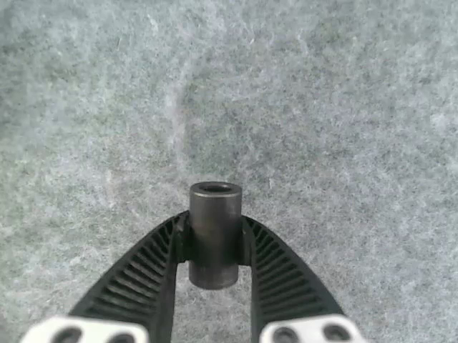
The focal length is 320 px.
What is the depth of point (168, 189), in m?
0.158
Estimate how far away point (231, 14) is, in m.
0.154
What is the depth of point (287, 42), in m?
0.156
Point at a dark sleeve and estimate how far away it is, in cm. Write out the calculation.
Location: (215, 208)
Edge pixels: (214, 181), (214, 289)
Size in pixels = 289 - 181 = 108 px
Real size: about 4.1 cm
Distance from the camera = focal length * real size / size in pixels = 320 * 4.1 / 108 = 12.1 cm
